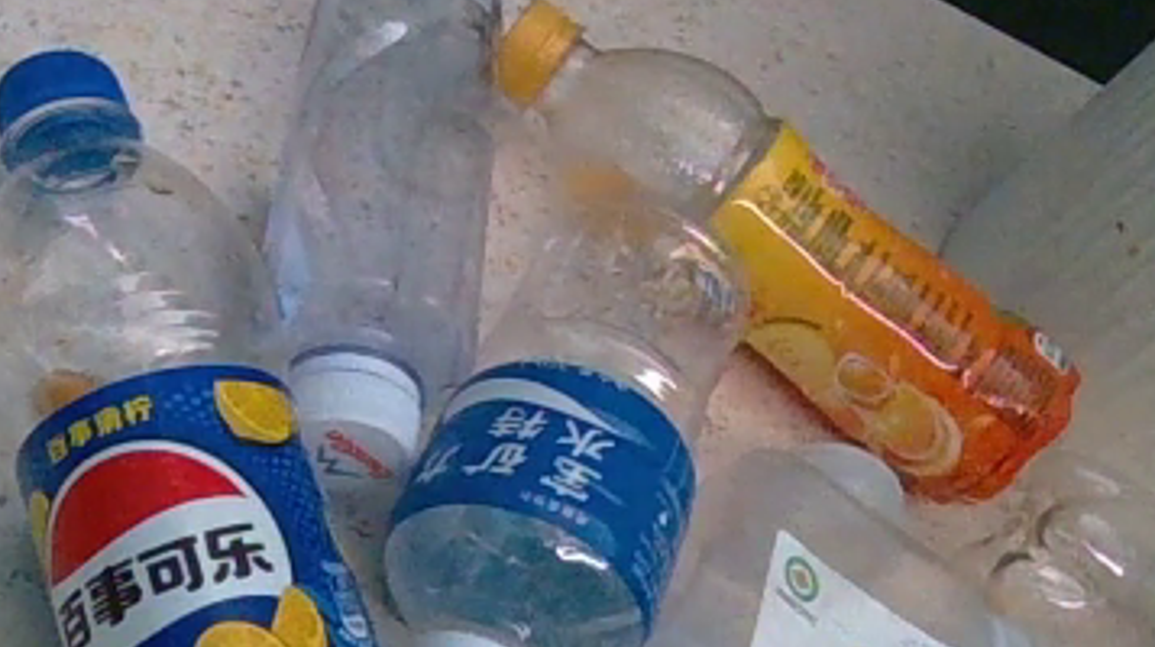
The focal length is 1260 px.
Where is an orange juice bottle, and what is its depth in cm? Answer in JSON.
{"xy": [904, 354], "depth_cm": 37.1}
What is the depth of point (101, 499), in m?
0.226
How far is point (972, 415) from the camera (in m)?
0.370
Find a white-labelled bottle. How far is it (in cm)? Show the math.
Pixel: (376, 221)
Edges: (277, 203), (482, 225)
Size in the image = √((482 − 277)² + (225 − 203)²) = 206 px
Physical size ≈ 5.1 cm
Distance = focal length × physical size / size in the image = 1260 × 5.1 / 206 = 31.2 cm
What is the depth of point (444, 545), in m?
0.268
